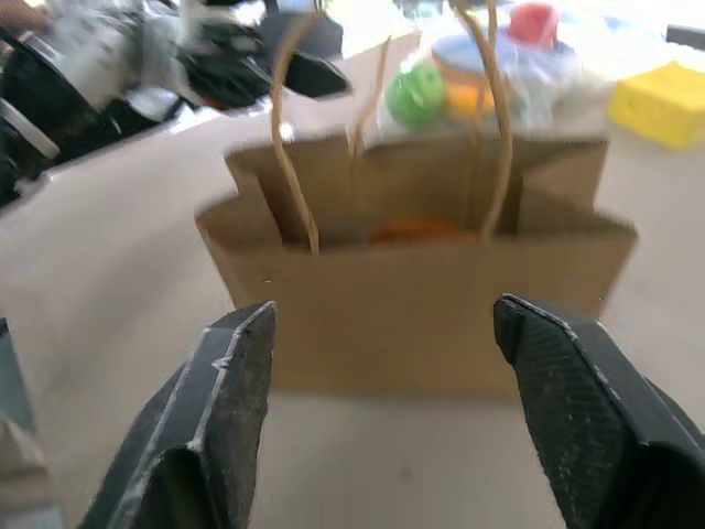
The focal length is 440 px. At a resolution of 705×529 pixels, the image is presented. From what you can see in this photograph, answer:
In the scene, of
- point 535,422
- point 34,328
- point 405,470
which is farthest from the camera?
point 34,328

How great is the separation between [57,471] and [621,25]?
2.403ft

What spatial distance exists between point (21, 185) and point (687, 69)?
67.3 centimetres

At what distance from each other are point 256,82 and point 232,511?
280 millimetres

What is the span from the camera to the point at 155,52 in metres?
0.312

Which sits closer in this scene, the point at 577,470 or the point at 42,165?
the point at 577,470

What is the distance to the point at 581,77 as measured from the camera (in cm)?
50.0

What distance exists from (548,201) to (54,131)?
32.3 centimetres

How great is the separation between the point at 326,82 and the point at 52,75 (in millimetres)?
183

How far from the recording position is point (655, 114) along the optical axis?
475 millimetres

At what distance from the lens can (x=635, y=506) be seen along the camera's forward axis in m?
0.060

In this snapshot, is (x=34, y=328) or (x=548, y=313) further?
(x=34, y=328)

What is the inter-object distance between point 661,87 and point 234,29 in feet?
1.534

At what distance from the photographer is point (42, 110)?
29.1 centimetres

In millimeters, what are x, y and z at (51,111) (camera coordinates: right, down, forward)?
(-202, -104, 294)

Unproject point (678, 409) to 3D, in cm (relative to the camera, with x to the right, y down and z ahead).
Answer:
(4.6, 2.0, 6.0)

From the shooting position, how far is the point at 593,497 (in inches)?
2.56

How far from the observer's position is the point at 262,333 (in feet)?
0.288

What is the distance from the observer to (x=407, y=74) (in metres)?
0.517

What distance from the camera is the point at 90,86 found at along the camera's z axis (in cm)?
29.9

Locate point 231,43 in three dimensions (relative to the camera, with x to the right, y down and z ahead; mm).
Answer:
(-78, -150, 293)

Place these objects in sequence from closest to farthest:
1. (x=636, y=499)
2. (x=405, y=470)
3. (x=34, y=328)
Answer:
(x=636, y=499) < (x=405, y=470) < (x=34, y=328)

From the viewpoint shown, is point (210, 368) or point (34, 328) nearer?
point (210, 368)
